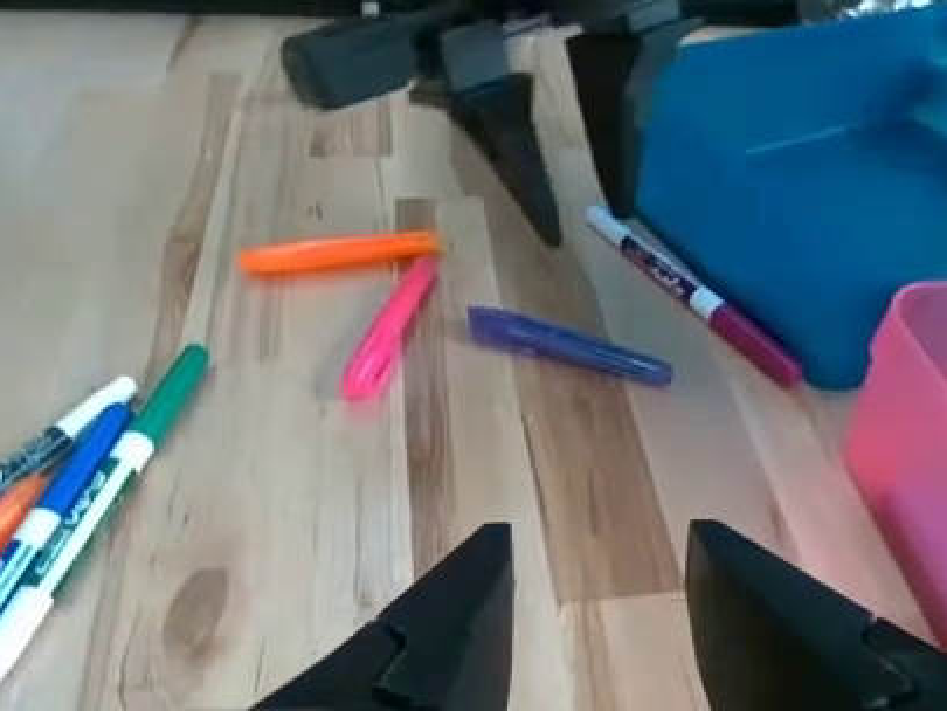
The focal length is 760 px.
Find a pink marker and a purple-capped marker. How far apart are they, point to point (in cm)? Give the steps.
Pink marker: pixel (372, 363), depth ≈ 29.3 cm
Purple-capped marker: pixel (503, 328), depth ≈ 31.3 cm
Gap across the image ≈ 5.2 cm
Depth gap = 31.3 − 29.3 = 2.0 cm
Total distance = √(gap across the image² + depth gap²) = √(5.2² + 2.0²) = 5.6 cm
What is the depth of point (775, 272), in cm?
31.4
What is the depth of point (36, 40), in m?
0.461
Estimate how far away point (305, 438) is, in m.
0.277
